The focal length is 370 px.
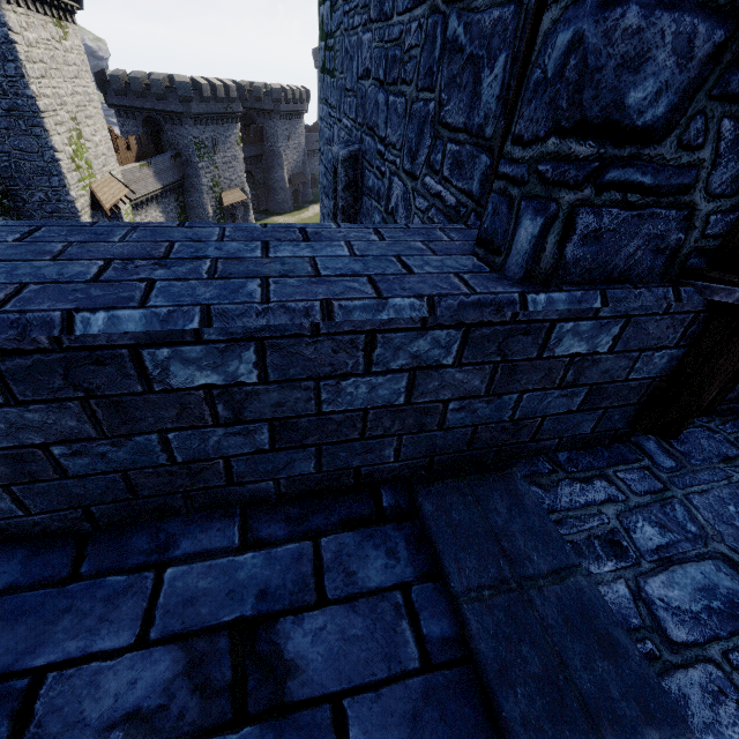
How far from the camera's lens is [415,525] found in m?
1.72

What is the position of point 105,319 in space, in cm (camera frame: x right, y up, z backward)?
(-79, 15, -110)

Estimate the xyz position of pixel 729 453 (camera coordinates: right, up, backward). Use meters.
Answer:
(2.15, -0.50, -2.21)

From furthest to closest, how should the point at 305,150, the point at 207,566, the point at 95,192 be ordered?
the point at 305,150 → the point at 95,192 → the point at 207,566

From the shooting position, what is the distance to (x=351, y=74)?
4.70 metres

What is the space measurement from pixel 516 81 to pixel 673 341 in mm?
1346

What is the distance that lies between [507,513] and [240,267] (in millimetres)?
1621

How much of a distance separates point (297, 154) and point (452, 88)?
72.3 m

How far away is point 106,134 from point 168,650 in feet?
120

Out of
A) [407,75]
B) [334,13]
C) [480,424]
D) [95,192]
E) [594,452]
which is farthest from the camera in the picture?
[95,192]

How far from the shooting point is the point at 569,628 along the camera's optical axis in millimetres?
1394

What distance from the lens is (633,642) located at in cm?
137

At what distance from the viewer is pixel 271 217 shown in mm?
60344

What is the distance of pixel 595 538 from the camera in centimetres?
170

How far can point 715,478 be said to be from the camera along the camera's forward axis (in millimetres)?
2045

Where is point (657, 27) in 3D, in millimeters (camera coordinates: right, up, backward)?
(819, 974, -1051)

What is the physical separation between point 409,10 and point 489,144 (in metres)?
1.79

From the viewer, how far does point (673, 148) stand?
50.1 inches

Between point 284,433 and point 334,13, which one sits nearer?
point 284,433

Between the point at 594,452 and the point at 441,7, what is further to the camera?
the point at 441,7

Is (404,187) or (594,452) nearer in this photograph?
(594,452)

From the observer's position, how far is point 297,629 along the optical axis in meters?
1.37

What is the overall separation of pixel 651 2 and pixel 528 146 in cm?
44
